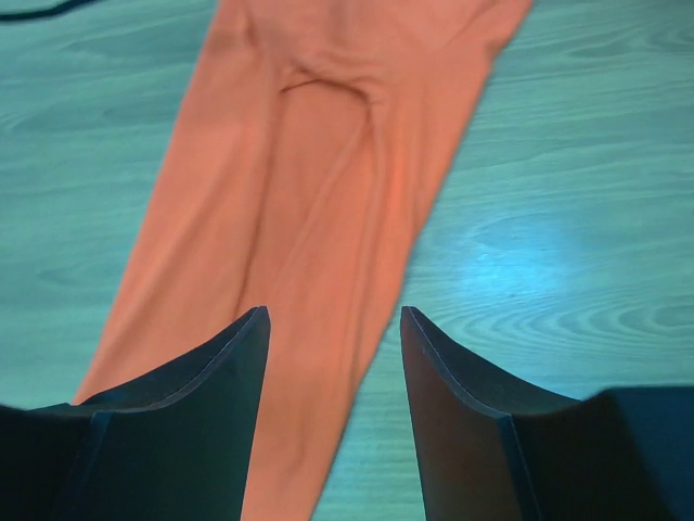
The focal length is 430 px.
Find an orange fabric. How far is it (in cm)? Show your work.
Location: (326, 111)
Endpoints: (163, 164), (404, 267)
Size in pixels = √((404 − 163)² + (267 − 164)²) = 262 px
True size ≈ 22.7 cm
Depth = focal length × true size ÷ size in pixels = 430 × 22.7 ÷ 262 = 37.3 cm
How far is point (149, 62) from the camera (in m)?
0.392
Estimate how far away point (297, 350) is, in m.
0.329
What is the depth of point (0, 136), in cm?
40.3
